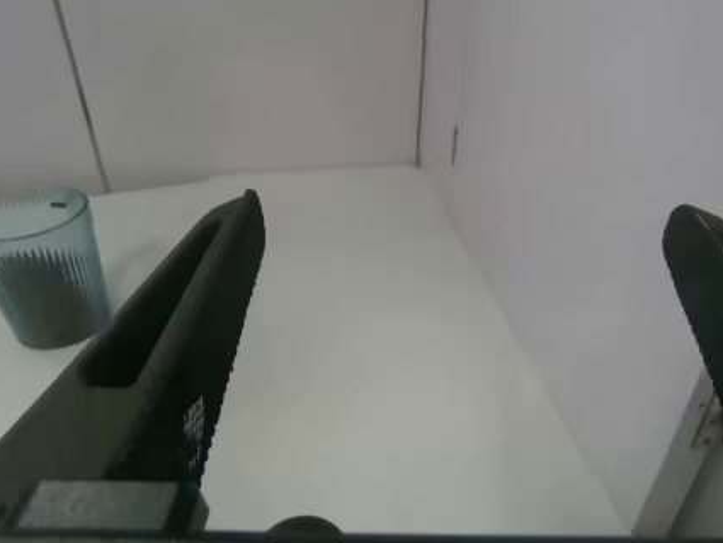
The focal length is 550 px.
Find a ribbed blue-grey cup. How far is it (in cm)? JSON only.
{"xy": [34, 264], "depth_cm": 41.0}
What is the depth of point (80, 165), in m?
0.668
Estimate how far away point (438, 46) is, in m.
0.655
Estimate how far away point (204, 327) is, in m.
0.089
